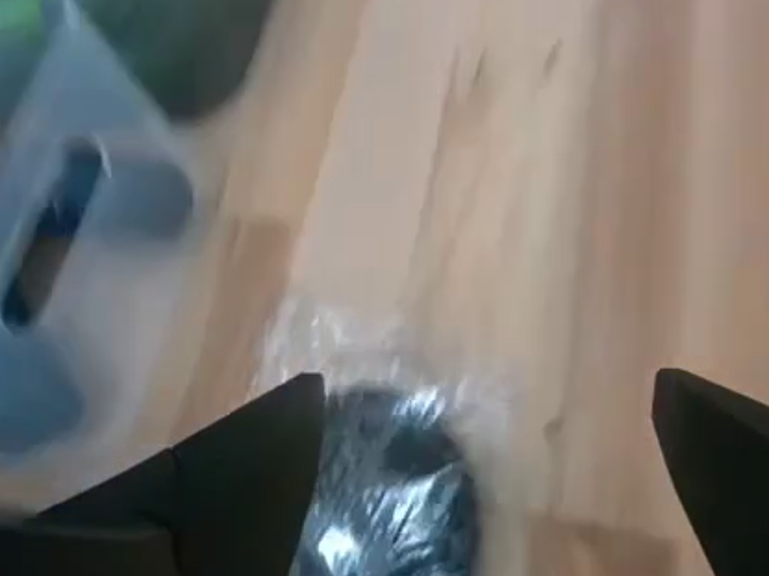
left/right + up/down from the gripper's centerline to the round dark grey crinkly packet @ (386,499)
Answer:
left: 2.7 cm; down: 6.7 cm
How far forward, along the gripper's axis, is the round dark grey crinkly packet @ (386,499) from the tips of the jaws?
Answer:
around 4.8 cm
